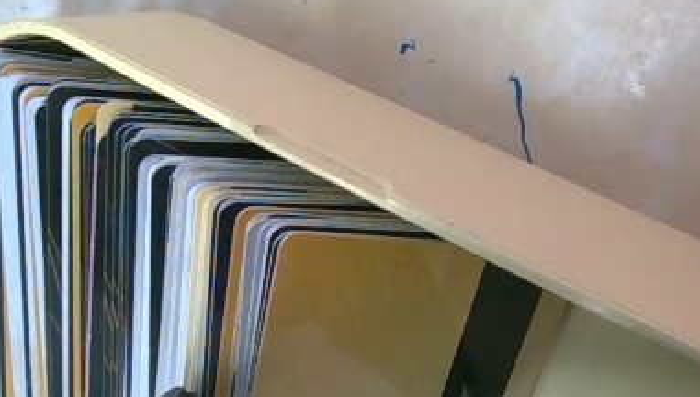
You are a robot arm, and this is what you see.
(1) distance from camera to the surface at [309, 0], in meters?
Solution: 0.166 meters
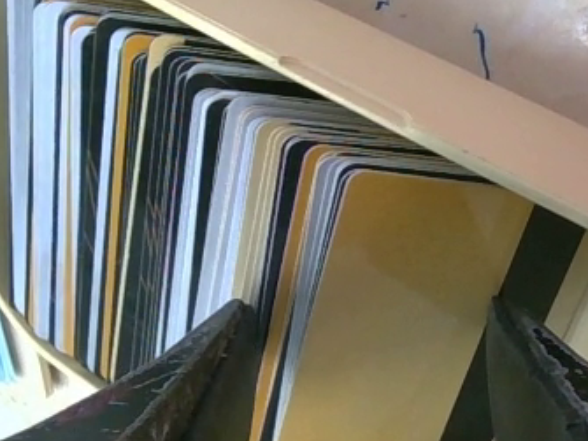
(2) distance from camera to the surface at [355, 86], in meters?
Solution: 0.122 meters
